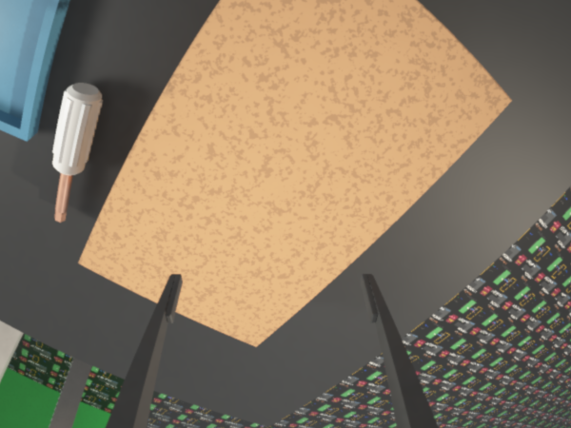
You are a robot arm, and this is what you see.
Tell me how far into the scene the box located at (287, 151) sits, measured from the camera. Answer in mm. Digits only. 189
How far from the camera would you say the screwdriver located at (74, 138) is (mm)? Digits only. 217
i need the depth for the spot at pixel (333, 351)
Answer in mm. Digits only. 383
Going by depth from the camera, is the spot at pixel (201, 31) the nearer one relative to the spot at pixel (506, 254)? yes
Need the closer of the spot at pixel (176, 205) and the spot at pixel (107, 157) to the camera. spot at pixel (176, 205)
